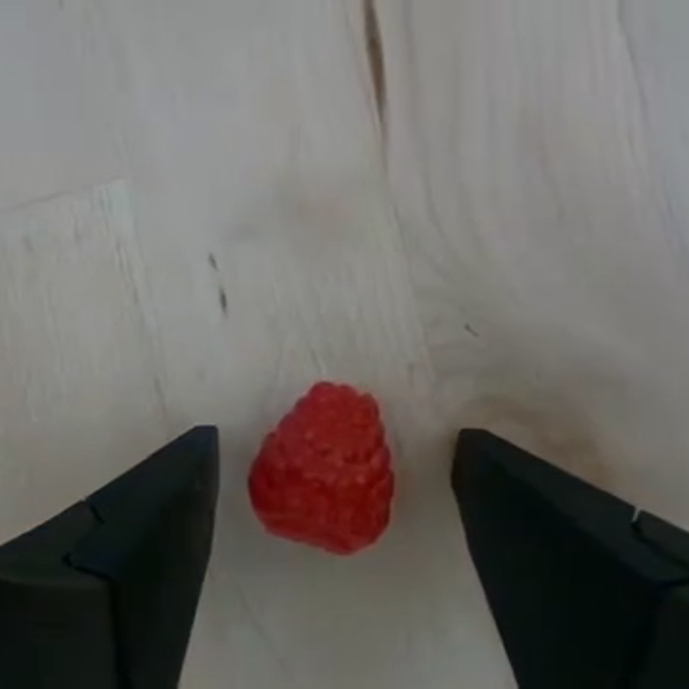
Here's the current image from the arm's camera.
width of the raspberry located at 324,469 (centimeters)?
about 2 centimeters
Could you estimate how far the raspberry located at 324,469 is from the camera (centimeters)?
about 9 centimeters
